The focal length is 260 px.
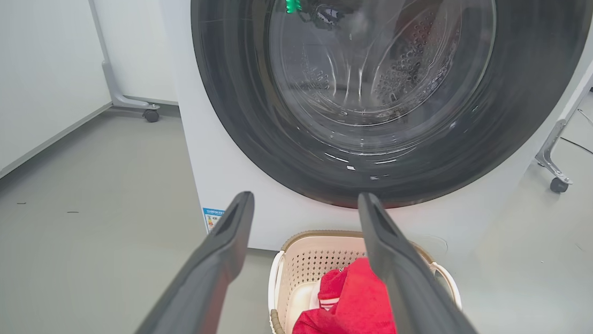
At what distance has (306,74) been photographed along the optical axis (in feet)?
1.284

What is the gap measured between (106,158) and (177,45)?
0.596 metres

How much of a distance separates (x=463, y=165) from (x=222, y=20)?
0.379 metres

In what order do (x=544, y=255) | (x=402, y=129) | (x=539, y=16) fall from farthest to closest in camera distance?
(x=544, y=255)
(x=402, y=129)
(x=539, y=16)

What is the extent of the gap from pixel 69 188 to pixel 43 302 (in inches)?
12.66

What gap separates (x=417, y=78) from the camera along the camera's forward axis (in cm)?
36.9

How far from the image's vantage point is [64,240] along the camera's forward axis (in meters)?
0.524

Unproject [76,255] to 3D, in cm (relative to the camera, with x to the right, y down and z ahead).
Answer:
(-42.0, 16.9, 50.2)

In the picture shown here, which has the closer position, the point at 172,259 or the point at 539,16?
the point at 539,16

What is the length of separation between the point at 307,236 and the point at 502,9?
418 millimetres

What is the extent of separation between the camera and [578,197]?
2.384ft

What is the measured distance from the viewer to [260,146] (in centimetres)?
41.1

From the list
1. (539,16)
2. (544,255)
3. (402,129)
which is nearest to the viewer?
(539,16)

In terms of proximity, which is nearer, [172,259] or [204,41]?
[204,41]

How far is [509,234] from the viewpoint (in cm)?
61.8

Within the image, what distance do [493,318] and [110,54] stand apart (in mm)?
1309

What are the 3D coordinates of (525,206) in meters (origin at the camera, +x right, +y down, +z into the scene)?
(0.666, 0.115, 0.696)

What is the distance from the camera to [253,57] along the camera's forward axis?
36.0 centimetres

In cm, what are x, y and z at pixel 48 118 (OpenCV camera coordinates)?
(-73.7, -14.4, 78.9)

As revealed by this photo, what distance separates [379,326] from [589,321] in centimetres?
44.4

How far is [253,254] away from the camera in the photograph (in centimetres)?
54.6

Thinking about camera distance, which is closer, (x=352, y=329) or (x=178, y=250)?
(x=352, y=329)

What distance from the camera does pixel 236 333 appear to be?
41.9 centimetres
